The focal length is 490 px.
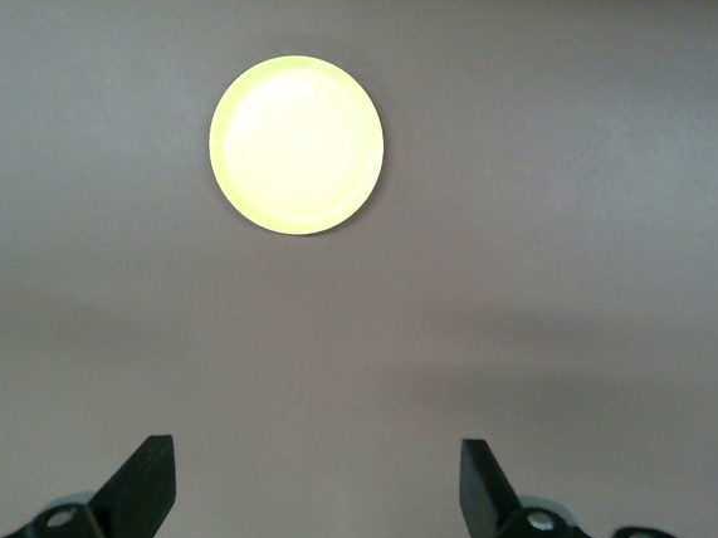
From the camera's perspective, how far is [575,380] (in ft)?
1.871

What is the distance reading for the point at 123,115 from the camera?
1.743ft

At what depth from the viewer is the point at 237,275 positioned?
55.6cm

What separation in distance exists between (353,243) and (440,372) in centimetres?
18.3

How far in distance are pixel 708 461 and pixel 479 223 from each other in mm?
406

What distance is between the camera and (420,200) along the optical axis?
543 mm

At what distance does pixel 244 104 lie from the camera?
1.720ft

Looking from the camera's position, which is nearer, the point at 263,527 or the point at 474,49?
the point at 474,49

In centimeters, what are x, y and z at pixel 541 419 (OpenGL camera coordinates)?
(21.7, -17.9, -57.7)

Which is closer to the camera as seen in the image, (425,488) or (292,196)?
(292,196)

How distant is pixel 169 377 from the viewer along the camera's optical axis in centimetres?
57.4

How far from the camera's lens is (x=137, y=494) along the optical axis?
0.400 feet

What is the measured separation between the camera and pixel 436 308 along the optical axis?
56.0 cm

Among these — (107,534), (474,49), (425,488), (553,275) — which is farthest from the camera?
(425,488)

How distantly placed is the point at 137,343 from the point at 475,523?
52.8 cm

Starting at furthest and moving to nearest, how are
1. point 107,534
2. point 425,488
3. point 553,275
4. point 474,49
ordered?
point 425,488
point 553,275
point 474,49
point 107,534

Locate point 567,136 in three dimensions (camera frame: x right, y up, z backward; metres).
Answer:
(0.228, 0.145, -0.531)

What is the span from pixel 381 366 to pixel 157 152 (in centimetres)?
35.0

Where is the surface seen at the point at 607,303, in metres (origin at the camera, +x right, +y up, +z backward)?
(0.286, -0.040, -0.557)

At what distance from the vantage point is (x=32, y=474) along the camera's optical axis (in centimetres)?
59.4

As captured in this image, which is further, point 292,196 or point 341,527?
point 341,527

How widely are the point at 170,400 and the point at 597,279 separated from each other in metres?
0.520

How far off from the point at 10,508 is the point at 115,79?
1.774ft
